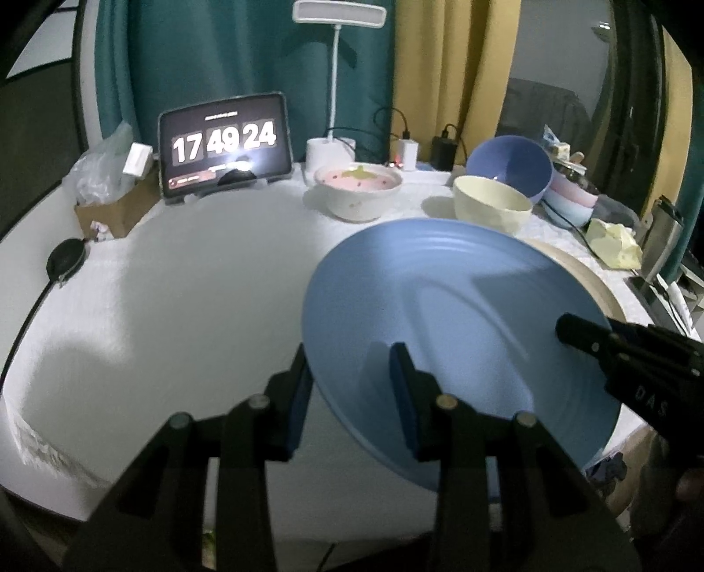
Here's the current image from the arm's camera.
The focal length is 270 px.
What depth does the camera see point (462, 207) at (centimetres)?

about 31.7 cm

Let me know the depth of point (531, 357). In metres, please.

about 0.130 m

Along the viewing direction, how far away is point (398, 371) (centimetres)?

about 10.2 cm

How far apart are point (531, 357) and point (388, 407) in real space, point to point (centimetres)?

about 9.5 cm

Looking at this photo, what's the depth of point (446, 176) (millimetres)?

about 483 mm

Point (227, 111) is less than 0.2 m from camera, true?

nope

